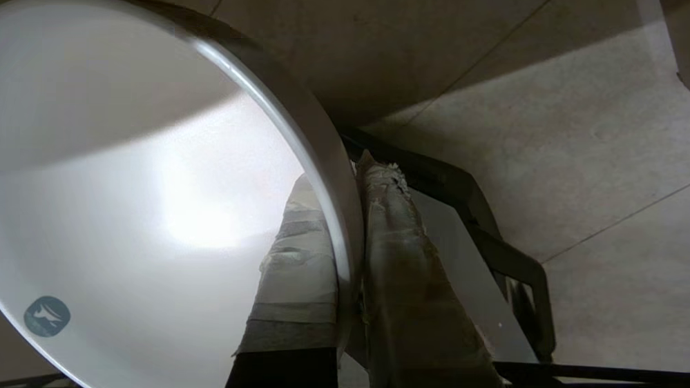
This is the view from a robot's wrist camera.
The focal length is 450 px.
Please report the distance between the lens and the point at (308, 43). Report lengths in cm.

Depth: 65.6 centimetres.

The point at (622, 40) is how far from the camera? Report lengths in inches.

That's 22.8 inches.

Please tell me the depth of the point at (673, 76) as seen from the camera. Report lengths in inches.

That's 23.2 inches.

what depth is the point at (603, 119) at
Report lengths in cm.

About 63.1 centimetres.

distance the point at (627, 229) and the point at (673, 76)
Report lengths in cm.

It comes to 23.4 centimetres.

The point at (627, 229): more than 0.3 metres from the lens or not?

yes

